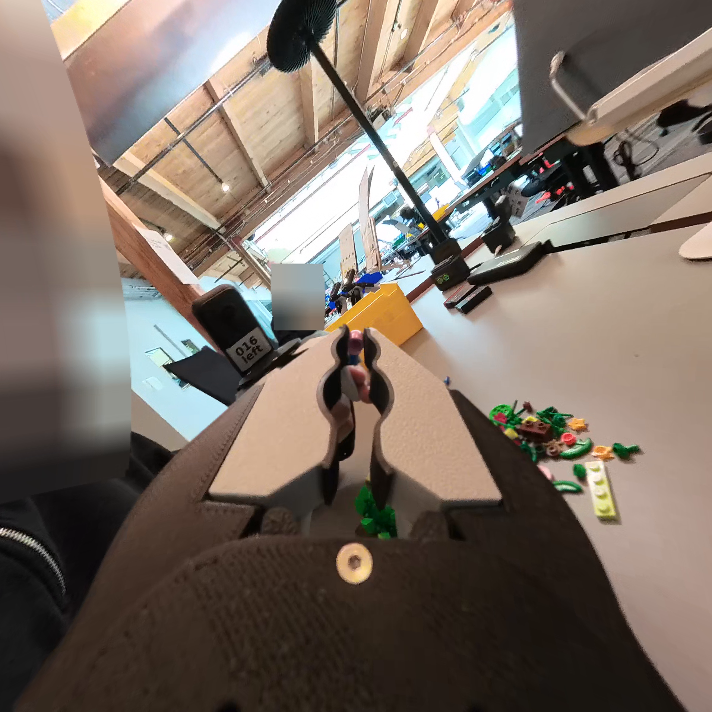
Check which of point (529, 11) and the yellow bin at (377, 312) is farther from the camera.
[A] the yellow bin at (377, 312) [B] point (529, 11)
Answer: A
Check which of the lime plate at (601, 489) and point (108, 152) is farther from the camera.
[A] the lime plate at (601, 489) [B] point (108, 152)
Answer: B
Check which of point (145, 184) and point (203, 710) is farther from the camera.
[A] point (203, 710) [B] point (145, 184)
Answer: B
